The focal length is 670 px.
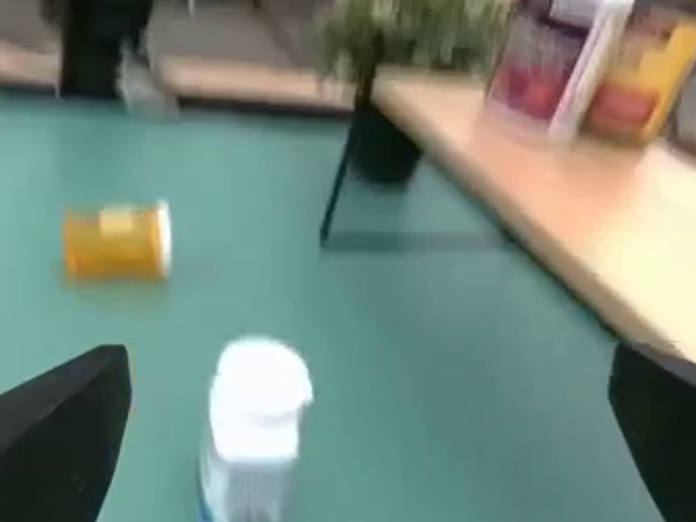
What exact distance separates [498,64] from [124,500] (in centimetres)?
33.9

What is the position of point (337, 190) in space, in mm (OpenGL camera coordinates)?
(-9, 56, -536)

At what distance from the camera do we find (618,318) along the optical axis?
289 mm

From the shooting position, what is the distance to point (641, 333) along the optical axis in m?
0.281

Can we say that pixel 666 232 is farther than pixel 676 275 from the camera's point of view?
Yes

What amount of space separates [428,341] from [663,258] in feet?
0.603

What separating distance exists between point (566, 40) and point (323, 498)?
301 millimetres

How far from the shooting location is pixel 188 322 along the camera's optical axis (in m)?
0.425

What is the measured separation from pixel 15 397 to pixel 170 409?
0.967 feet

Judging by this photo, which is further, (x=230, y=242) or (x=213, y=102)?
(x=213, y=102)

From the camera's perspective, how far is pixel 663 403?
97mm

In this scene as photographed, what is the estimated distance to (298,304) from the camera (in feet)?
1.544

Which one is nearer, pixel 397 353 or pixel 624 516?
pixel 624 516

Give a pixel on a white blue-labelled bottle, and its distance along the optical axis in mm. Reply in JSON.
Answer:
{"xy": [255, 436], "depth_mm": 276}

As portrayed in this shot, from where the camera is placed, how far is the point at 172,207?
527mm

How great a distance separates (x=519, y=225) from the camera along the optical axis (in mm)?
341

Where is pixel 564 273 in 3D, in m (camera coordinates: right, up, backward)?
(0.099, -0.006, -0.315)

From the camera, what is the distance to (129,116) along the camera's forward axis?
63.6 centimetres
